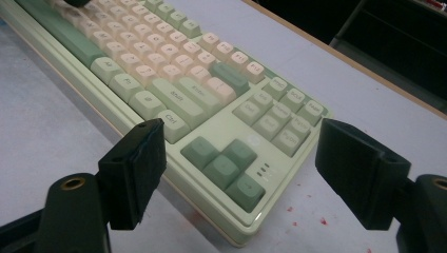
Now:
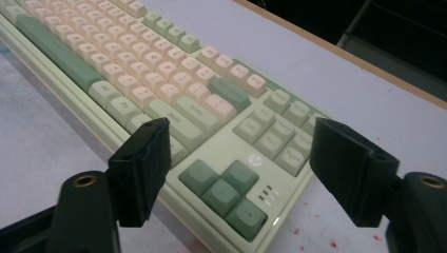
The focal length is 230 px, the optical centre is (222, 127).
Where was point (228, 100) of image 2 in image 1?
[228, 84]
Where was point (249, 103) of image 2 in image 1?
[248, 88]
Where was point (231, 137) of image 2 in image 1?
[231, 118]
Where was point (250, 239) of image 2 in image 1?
[249, 211]
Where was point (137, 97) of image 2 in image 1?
[140, 75]
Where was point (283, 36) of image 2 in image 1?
[279, 31]
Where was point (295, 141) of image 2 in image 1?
[292, 125]
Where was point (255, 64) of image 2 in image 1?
[252, 56]
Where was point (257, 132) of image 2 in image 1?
[256, 114]
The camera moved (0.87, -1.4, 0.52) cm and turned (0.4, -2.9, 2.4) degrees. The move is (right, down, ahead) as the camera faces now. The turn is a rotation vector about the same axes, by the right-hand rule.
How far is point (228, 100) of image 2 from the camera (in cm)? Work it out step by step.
In image 1: (228, 84)
Lens distortion: small
Without the rotation = (228, 84) rotated by (-0.4, 2.9, -2.4) degrees = (238, 85)
Shift in y = 85 − 100 = -15 px
Pixels from centre = 85 − 127 = -42 px
Depth = (focal length × move down − pixels from centre × move ahead) / shift = (230 × (-1.4) − (-42) × 0.52) / (-15) = (-322 − (-21.84)) / (-15) = -300.16 / (-15) = 20.0 cm
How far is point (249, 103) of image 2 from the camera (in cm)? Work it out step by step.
In image 1: (248, 88)
Lens distortion: small
Without the rotation = (248, 88) rotated by (-0.4, 2.9, -2.4) degrees = (258, 88)
Shift in y = 88 − 103 = -15 px
Pixels from centre = 88 − 127 = -39 px
Depth = (focal length × move down − pixels from centre × move ahead) / shift = (230 × (-1.4) − (-39) × 0.52) / (-15) = (-322 − (-20.28)) / (-15) = -301.72 / (-15) = 20.1 cm
